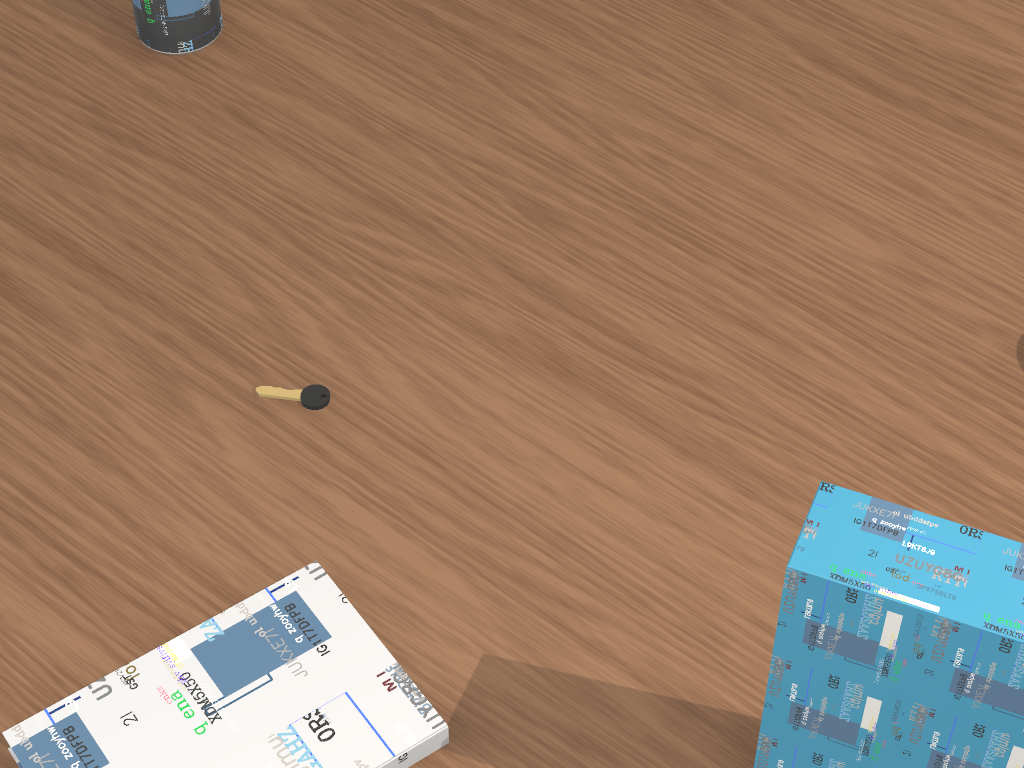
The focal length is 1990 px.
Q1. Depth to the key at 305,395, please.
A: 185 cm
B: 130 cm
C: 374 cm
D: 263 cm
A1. B

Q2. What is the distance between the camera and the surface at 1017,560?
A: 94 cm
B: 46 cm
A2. A

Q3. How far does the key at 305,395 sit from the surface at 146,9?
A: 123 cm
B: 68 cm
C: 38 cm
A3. C

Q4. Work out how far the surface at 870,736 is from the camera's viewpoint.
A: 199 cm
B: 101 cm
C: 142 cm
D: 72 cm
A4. B

